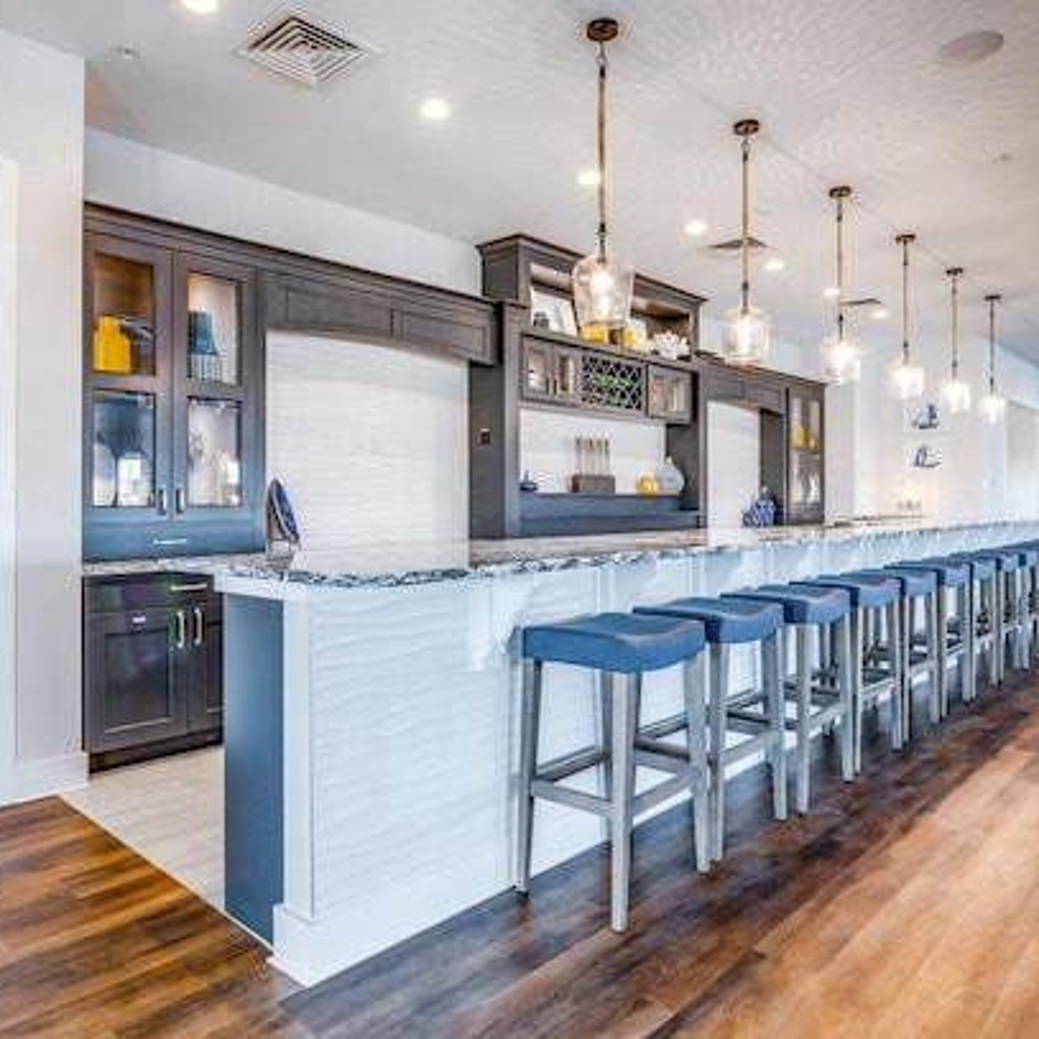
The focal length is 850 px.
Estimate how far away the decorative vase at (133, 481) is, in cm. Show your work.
Opposite edges: (135, 450), (135, 507)
Physical size ≈ 24.5 cm
Size in the image = 507 − 450 = 57 px
Depth = focal length × physical size ÷ size in the image = 850 × 24.5 ÷ 57 = 365.4 cm
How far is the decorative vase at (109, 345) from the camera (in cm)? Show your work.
Opposite edges: (112, 316), (112, 373)
Physical size ≈ 24.0 cm
Size in the image = 373 − 316 = 57 px
Depth = focal length × physical size ÷ size in the image = 850 × 24.0 ÷ 57 = 357.9 cm
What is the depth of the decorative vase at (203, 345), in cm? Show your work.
Opposite edges: (205, 311), (205, 380)
Physical size ≈ 31.3 cm
Size in the image = 380 − 311 = 69 px
Depth = focal length × physical size ÷ size in the image = 850 × 31.3 ÷ 69 = 385.6 cm
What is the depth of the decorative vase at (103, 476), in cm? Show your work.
Opposite edges: (100, 437), (98, 507)
Physical size ≈ 29.0 cm
Size in the image = √((100 − 98)² + (507 − 437)²) = 70 px
Depth = focal length × physical size ÷ size in the image = 850 × 29.0 ÷ 70 = 352.1 cm
